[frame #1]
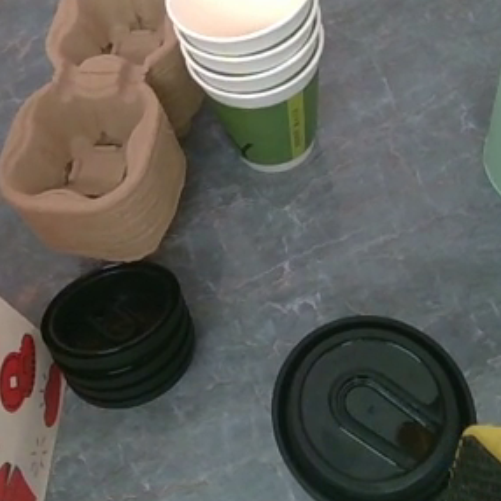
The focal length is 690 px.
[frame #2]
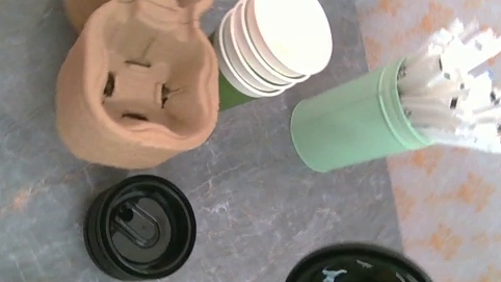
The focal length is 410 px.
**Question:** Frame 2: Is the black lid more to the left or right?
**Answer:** left

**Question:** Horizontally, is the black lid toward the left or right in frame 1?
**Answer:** right

